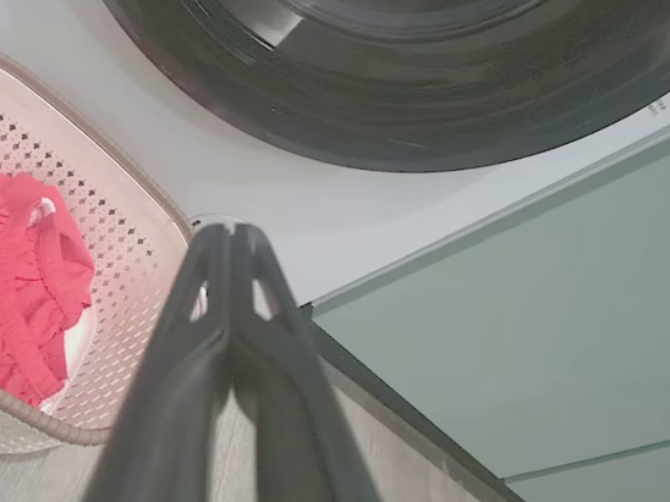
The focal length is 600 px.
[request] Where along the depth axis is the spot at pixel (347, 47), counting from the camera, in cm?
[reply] About 46.9 centimeters
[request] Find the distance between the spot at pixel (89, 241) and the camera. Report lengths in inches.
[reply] About 22.1 inches
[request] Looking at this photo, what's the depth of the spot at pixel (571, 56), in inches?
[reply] About 17.4 inches
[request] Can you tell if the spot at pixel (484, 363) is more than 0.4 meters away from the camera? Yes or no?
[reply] Yes
